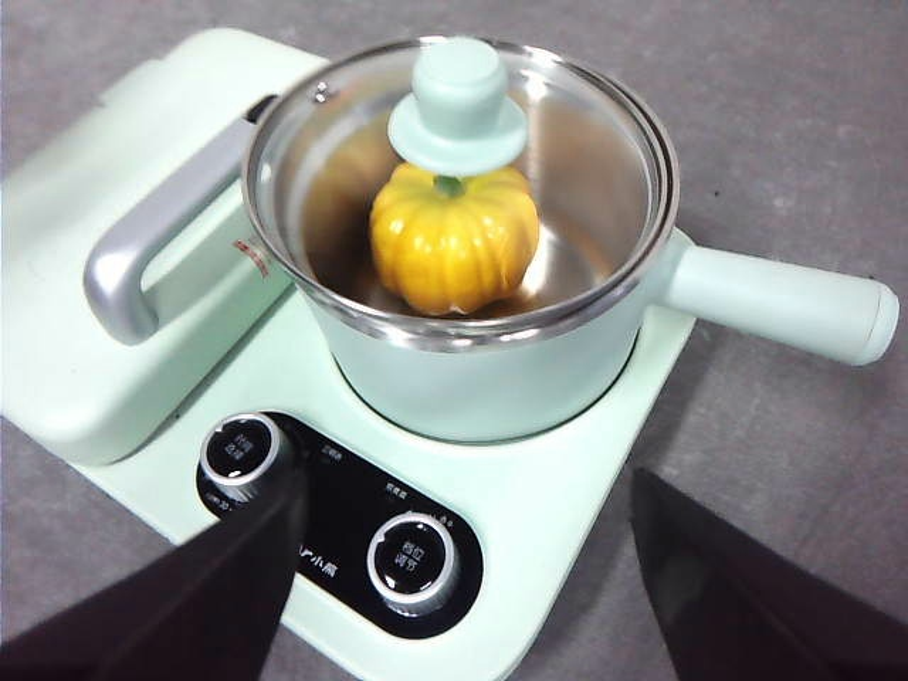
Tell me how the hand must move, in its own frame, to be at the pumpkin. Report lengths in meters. The fingertips need to go 0.005m left, 0.008m up and 0.169m forward.
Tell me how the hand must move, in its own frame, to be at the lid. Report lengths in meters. The fingertips need to go 0.003m left, 0.069m up and 0.115m forward.
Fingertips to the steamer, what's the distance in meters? About 0.103m from the steamer.
